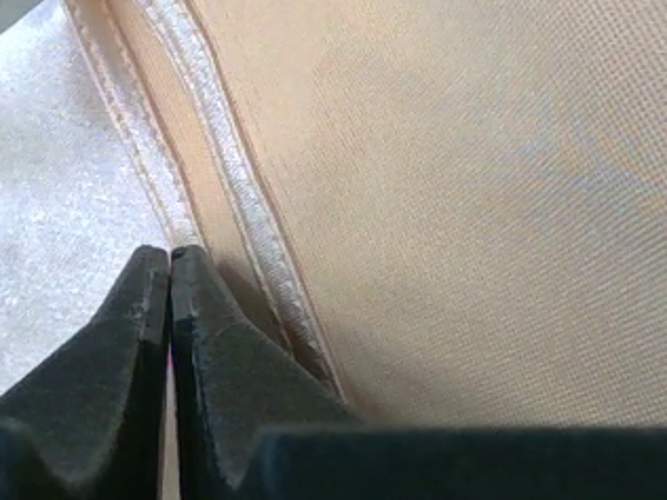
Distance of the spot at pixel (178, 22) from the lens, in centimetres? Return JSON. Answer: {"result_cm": 14.3}
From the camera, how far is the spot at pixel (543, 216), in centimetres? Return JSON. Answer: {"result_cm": 10.8}
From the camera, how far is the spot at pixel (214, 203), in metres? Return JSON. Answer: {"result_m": 0.144}
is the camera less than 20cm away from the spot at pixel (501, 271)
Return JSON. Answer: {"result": true}
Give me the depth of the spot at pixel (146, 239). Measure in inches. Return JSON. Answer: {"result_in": 6.2}
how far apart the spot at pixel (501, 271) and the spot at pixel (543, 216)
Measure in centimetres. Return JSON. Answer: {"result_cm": 0.9}
